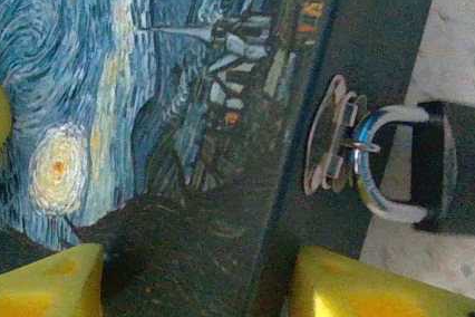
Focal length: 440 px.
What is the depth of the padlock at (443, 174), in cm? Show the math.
True size ≈ 3.0 cm
Edges: (440, 231), (448, 102)
Size in pixels = √((448 - 440)² + (231 - 102)²) = 129 px
Depth = focal length × true size / size in pixels = 440 × 3.0 / 129 = 10.2 cm
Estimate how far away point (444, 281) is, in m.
0.12
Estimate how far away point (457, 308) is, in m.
0.06
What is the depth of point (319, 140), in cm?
8.0
